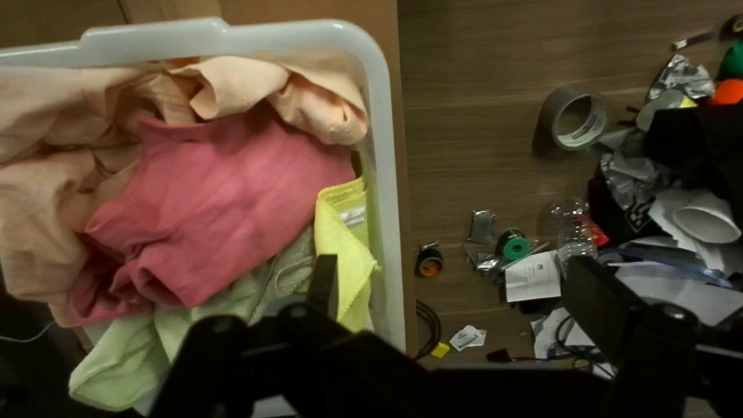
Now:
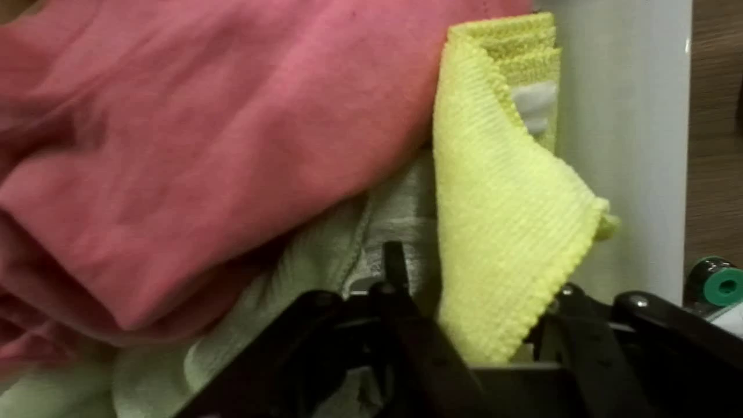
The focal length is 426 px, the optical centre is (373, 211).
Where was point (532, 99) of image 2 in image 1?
[355, 213]
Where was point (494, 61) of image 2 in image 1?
[337, 204]
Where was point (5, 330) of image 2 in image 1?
[115, 301]
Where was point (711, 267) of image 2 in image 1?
[512, 235]
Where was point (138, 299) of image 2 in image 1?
[195, 298]
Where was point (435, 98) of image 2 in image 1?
[311, 219]
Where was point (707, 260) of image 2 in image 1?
[511, 230]
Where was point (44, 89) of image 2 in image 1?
[160, 226]
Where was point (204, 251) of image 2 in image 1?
[220, 282]
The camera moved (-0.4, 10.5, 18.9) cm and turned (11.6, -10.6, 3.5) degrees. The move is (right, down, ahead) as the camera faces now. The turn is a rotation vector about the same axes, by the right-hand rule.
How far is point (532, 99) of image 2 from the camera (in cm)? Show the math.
Match in image 1: (355, 213)
Lens distortion: small
Corrected for the turn = (355, 213) rotated by (-11.6, 10.6, -3.5) degrees = (438, 300)
Shift in y = 300 - 99 = 201 px
Pixels from centre = 300 - 211 = 89 px
Depth = (focal length * move down - pixels from centre * move ahead) / shift = (426 * 10.5 - 89 * 18.9) / 201 = (4473 - 1682.1) / 201 = 2790.9 / 201 = 13.9 cm
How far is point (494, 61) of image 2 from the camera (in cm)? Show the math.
Match in image 1: (337, 204)
Lens distortion: small
Corrected for the turn = (337, 204) rotated by (-11.6, 10.6, -3.5) degrees = (419, 291)
Shift in y = 291 - 61 = 230 px
Pixels from centre = 291 - 211 = 80 px
Depth = (focal length * move down - pixels from centre * move ahead) / shift = (426 * 10.5 - 80 * 18.9) / 230 = (4473 - 1512) / 230 = 2961 / 230 = 12.9 cm
